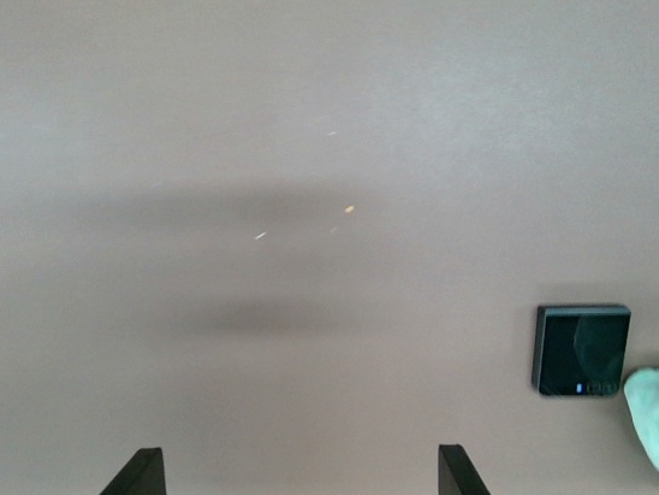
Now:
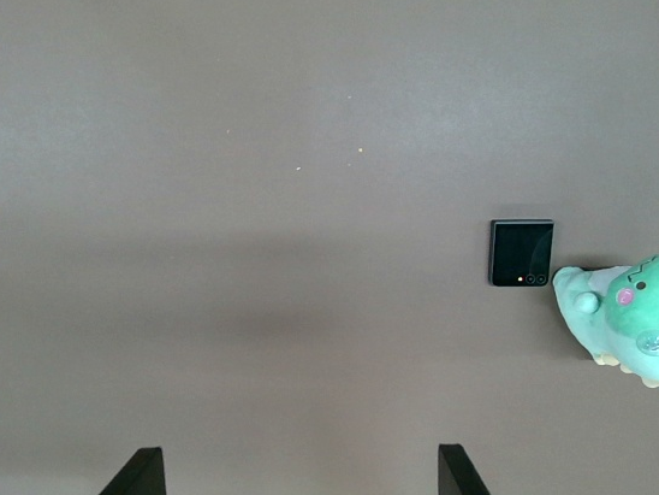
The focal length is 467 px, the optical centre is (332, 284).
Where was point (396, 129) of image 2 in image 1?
[399, 180]
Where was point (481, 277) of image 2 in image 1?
[524, 383]
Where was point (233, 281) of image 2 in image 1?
[176, 389]
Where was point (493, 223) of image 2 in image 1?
[542, 311]
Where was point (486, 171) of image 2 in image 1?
[532, 239]
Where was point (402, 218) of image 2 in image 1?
[409, 305]
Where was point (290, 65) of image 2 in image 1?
[239, 89]
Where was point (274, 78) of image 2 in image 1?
[217, 109]
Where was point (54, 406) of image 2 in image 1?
out of view
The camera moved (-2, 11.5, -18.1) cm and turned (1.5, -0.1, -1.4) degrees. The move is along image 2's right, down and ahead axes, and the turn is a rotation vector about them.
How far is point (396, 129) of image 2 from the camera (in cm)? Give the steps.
Match in image 1: (399, 180)
Lens distortion: small
Without the rotation = (399, 180) rotated by (-1.5, 0.1, 1.4) degrees = (402, 194)
Shift in y = 194 - 129 = 65 px
Pixels from centre = 194 - 284 = -90 px
Depth = (focal length × move down - pixels from centre × move ahead) / shift = (467 × 11.5 - (-90) × (-18.1)) / 65 = (5370.5 - 1629) / 65 = 3741.5 / 65 = 57.6 cm
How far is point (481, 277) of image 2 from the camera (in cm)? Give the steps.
Match in image 1: (524, 383)
Lens distortion: small
Without the rotation = (524, 383) rotated by (-1.5, 0.1, 1.4) degrees = (523, 401)
Shift in y = 401 - 277 = 124 px
Pixels from centre = 401 - 284 = 117 px
Depth = (focal length × move down - pixels from centre × move ahead) / shift = (467 × 11.5 - 117 × (-18.1)) / 124 = (5370.5 - (-2117.7)) / 124 = 7488.2 / 124 = 60.4 cm
